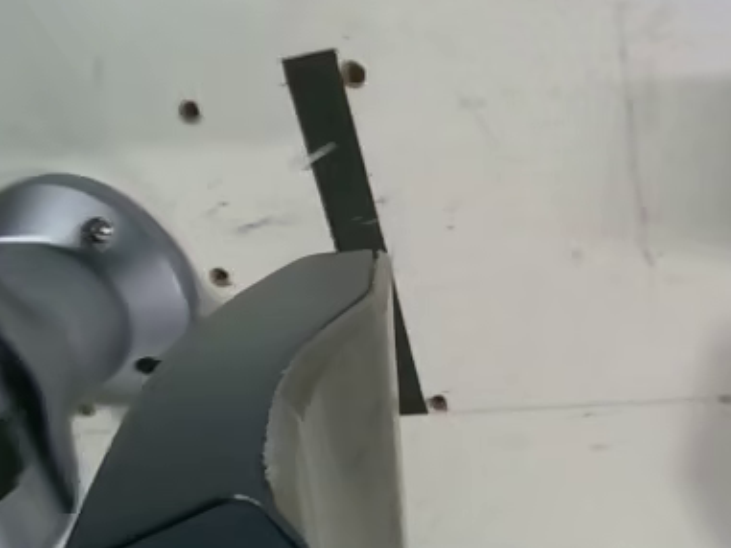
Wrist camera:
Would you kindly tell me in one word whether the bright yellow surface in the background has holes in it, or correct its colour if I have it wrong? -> White
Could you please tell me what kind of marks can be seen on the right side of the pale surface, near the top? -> A thin, roughly vertical line
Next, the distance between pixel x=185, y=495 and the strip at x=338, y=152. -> 8.3 in
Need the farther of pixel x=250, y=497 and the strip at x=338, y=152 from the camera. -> The strip at x=338, y=152
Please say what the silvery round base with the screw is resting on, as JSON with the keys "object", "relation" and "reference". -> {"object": "silvery round base", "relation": "on", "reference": "pale surface with holes"}
